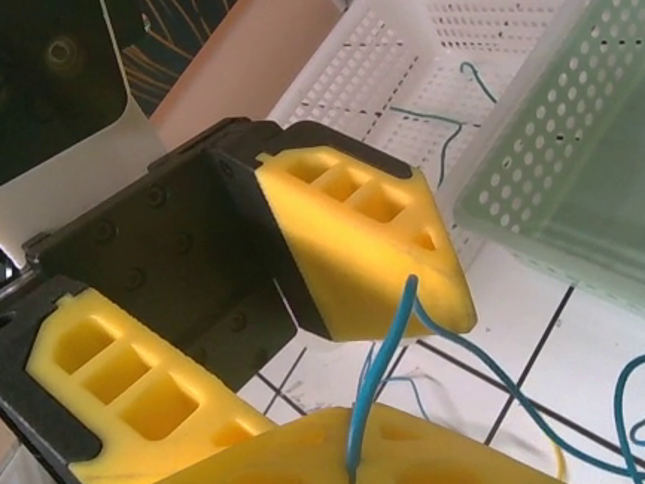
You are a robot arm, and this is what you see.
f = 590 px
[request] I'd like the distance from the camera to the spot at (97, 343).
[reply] 11.7 cm
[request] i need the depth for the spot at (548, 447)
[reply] 35.8 cm
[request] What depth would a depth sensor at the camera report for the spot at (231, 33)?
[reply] 82.9 cm
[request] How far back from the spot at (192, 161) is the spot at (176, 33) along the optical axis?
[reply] 63.2 cm
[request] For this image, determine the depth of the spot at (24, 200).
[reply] 14.0 cm
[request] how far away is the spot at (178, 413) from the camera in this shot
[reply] 10.5 cm
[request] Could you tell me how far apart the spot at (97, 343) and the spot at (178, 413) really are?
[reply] 2.5 cm
